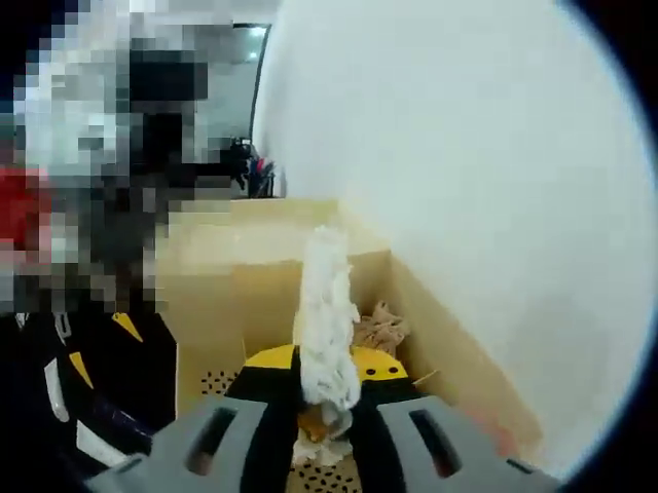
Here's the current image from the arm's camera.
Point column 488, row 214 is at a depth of 0.101 m.
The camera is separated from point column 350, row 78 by 0.220 m.
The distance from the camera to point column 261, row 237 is 0.205 m.
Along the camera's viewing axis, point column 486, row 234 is 0.104 m out.
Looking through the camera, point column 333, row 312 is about 0.085 m away.
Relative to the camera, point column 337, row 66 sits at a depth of 0.241 m.
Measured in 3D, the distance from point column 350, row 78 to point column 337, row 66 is 0.057 m.
